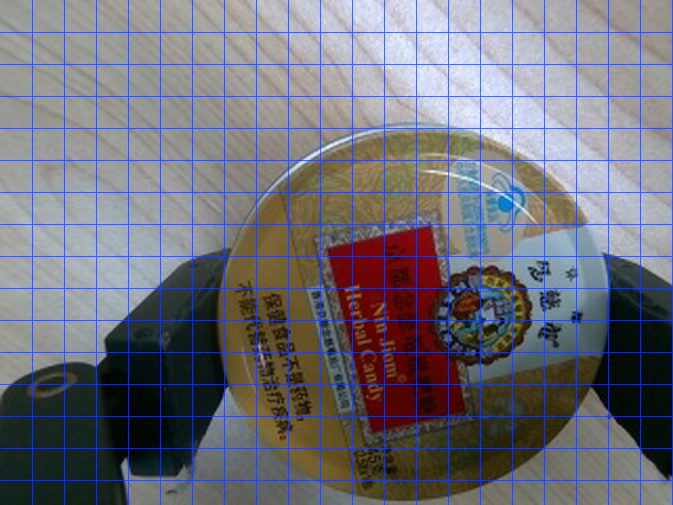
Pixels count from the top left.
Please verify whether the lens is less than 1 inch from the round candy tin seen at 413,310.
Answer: No
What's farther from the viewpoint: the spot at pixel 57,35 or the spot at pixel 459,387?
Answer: The spot at pixel 57,35 is more distant.
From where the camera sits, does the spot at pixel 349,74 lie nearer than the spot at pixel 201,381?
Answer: No
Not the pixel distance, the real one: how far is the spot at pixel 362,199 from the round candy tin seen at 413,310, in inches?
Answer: My estimate is 0.7 inches.
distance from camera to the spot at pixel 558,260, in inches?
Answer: That's 2.6 inches.
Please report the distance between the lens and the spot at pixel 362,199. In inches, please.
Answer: Maybe 2.5 inches.
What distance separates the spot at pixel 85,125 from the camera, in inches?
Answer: 3.9 inches or so.
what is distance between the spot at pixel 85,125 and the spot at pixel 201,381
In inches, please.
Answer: Close to 2.4 inches.
